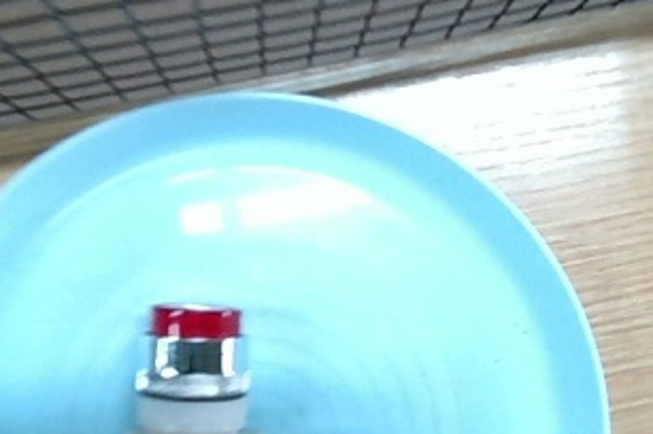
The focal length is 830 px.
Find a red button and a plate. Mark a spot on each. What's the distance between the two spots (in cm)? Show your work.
Red button: at (175, 320), depth ≈ 20.9 cm
Plate: at (430, 398), depth ≈ 22.2 cm
Gap across the image ≈ 7.0 cm
Depth gap = 22.2 − 20.9 = 1.3 cm
Distance = √(gap across the image² + depth gap²) = √(7.0² + 1.3²) = 7.1 cm
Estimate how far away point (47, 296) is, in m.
0.21
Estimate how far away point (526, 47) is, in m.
0.22
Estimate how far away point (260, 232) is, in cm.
21.6
